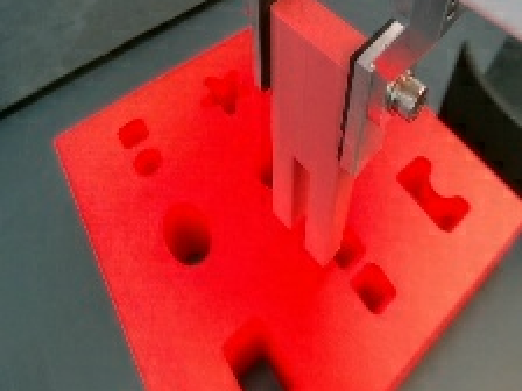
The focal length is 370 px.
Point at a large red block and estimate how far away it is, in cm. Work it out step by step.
Pixel: (171, 182)
Endpoints: (113, 106), (397, 382)
Span in the image = sqrt((397 - 113)^2 + (382 - 106)^2) = 396 px
Real span: about 23.1 cm
Depth = focal length * real span / span in the image = 370 * 23.1 / 396 = 21.6 cm
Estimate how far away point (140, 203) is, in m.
0.226
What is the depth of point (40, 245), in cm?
26.8
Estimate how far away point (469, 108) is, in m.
0.282
